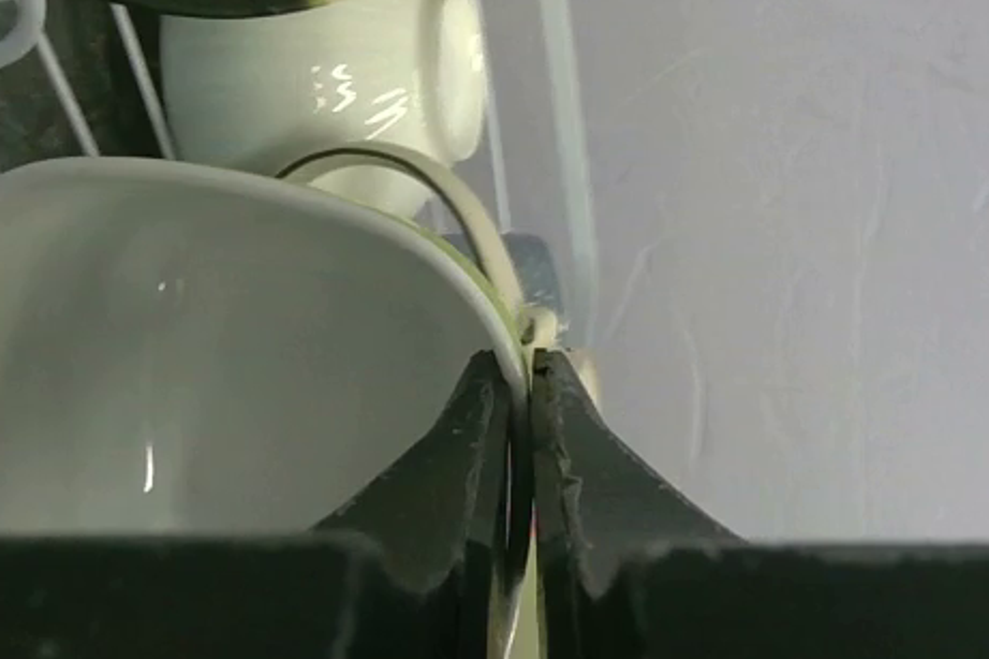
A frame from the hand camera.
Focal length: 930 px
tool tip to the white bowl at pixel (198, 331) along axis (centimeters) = 1.5
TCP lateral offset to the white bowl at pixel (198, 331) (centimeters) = left: 5.8
